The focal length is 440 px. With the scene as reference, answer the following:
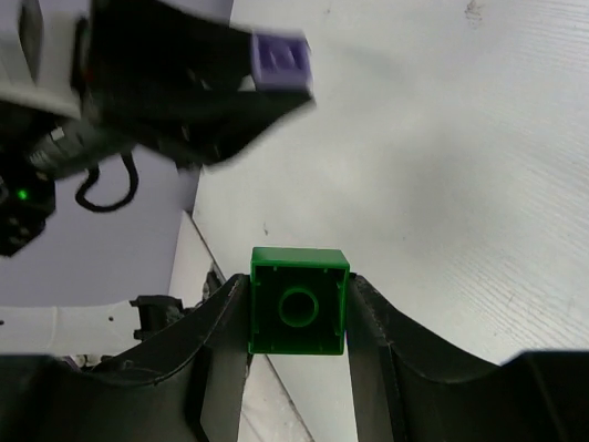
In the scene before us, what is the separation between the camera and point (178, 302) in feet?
2.065

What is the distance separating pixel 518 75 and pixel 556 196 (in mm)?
83

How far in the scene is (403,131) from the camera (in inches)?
14.37

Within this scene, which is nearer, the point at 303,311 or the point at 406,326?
the point at 406,326

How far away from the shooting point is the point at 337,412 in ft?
1.443

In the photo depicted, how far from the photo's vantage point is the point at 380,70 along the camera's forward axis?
391 mm

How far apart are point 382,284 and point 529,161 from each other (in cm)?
16.4

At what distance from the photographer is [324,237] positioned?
0.462 metres

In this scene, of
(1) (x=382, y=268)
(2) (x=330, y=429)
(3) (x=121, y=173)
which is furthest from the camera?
(3) (x=121, y=173)

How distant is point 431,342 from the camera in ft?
0.278

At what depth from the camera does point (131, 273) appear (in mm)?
909

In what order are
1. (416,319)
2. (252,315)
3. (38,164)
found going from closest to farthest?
(252,315), (38,164), (416,319)

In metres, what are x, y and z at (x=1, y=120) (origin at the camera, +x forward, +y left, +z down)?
(0.258, 0.175, -0.060)

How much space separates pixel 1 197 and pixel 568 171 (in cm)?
36.1

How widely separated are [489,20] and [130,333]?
1.717 ft

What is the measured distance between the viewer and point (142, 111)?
0.769 feet

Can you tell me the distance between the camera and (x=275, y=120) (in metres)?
0.277

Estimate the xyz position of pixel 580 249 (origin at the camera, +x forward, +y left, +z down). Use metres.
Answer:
(0.244, -0.162, 0.016)

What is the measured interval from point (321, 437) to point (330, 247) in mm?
204

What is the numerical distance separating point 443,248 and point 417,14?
19.1cm

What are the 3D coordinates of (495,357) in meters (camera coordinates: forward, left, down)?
(0.288, -0.134, 0.091)

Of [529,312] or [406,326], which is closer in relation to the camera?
[406,326]

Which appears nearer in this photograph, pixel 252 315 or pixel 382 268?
pixel 252 315
